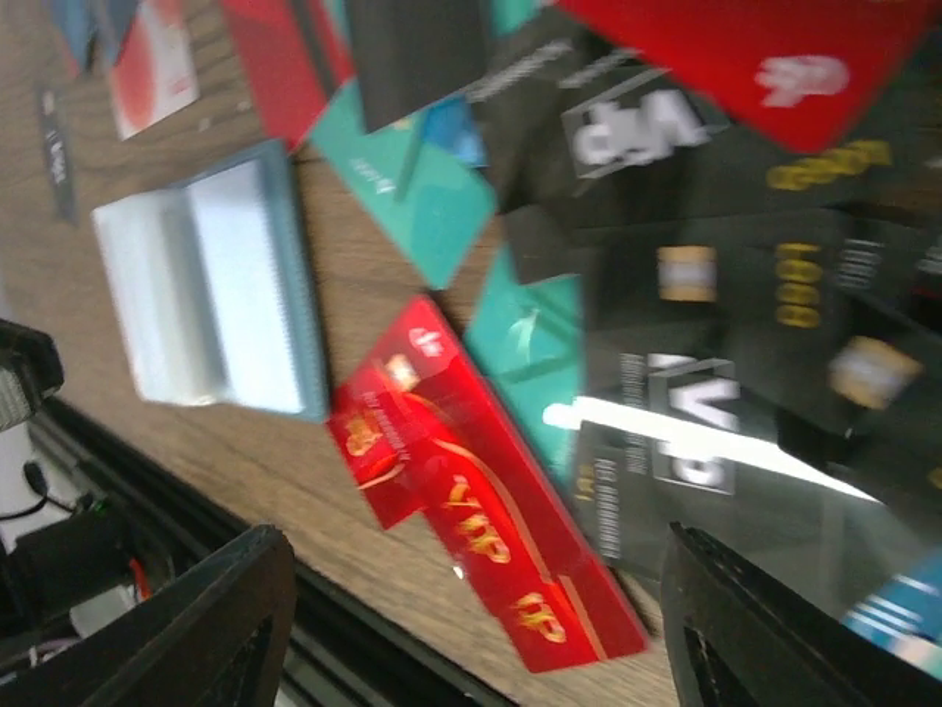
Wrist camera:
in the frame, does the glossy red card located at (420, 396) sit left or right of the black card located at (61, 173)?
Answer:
Right
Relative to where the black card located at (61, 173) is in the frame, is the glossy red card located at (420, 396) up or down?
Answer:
Down
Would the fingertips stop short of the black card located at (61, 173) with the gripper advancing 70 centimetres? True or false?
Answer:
False
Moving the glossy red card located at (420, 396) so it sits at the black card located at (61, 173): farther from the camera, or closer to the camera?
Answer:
Farther
